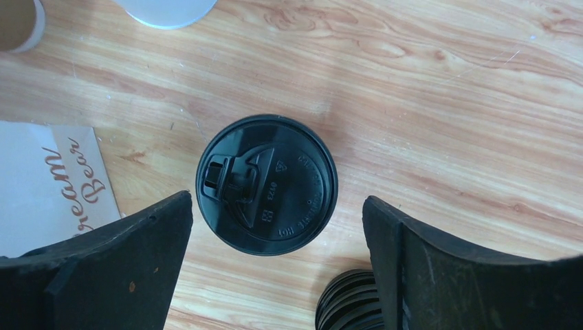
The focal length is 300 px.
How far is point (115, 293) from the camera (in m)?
0.084
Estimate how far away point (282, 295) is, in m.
0.285
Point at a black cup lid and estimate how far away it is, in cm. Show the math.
Position in the image: (266, 173)
Opposite edges: (196, 185), (337, 185)
Size in the image = 337 - 196 = 141 px
True size ≈ 8.4 cm
Depth = focal length * true size / size in the image = 300 * 8.4 / 141 = 17.9 cm
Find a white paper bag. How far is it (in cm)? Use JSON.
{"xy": [57, 201], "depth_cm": 21.2}
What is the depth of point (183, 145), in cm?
27.4
